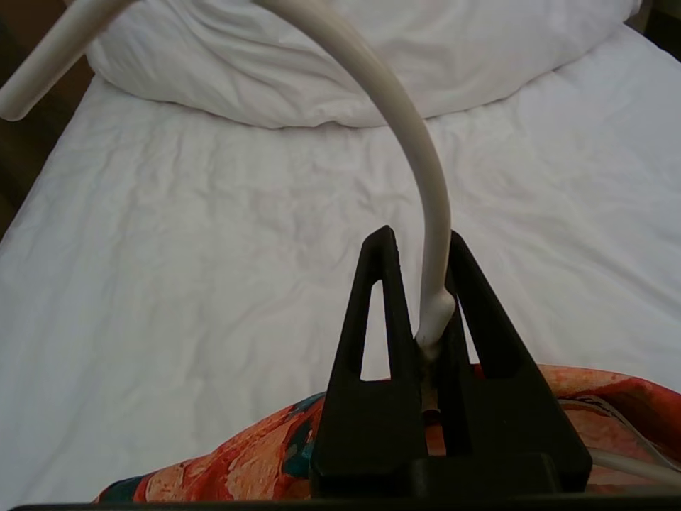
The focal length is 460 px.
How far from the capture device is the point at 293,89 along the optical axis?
799 millimetres

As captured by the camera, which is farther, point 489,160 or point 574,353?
point 489,160

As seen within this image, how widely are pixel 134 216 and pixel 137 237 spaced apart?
0.181 ft

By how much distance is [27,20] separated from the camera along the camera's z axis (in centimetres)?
163.4

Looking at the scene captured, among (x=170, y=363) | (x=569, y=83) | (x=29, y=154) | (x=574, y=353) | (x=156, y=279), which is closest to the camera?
(x=574, y=353)

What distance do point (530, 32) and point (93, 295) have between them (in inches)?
30.70

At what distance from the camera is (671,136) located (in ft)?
2.107

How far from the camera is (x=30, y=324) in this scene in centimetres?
60.7

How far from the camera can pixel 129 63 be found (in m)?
0.961

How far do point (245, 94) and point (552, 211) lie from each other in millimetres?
561

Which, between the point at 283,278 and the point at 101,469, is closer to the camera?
the point at 101,469

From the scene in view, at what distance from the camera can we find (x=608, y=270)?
50.0 cm

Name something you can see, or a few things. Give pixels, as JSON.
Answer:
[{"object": "thin cream-white hanger", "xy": [437, 234]}]

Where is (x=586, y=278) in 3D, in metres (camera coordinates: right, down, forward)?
(0.274, 0.026, 0.497)

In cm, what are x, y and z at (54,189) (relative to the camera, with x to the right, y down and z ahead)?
(-48.6, -11.3, 82.3)

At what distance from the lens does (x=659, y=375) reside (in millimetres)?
408

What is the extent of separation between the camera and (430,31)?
0.729 meters

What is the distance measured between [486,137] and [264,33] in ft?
1.322
